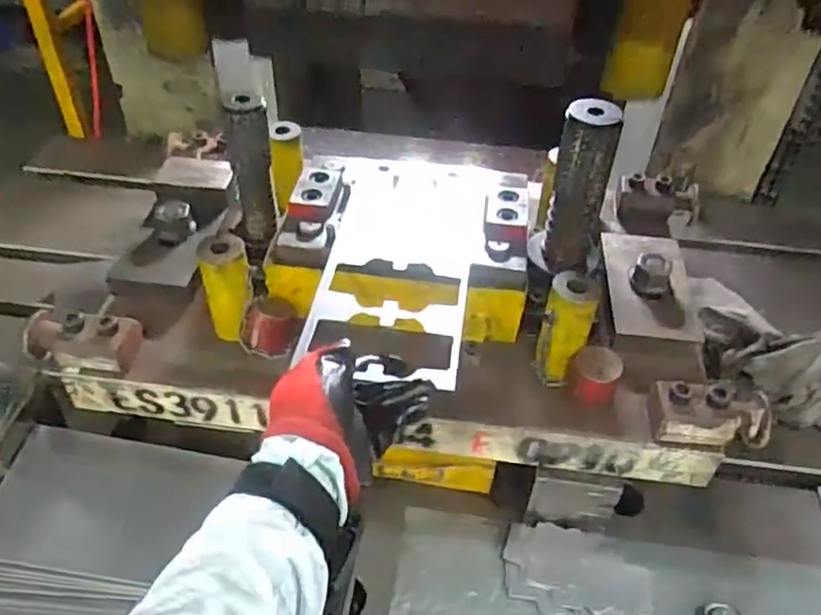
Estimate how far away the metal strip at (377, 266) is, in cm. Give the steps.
Edges: (482, 186), (437, 390)
True span: about 18.2 cm
Span in pixels = sqrt((482 - 437)^2 + (390 - 186)^2) = 209 px
Focal length: about 680 px
Distance = focal length * true span / span in pixels = 680 * 18.2 / 209 = 59.2 cm
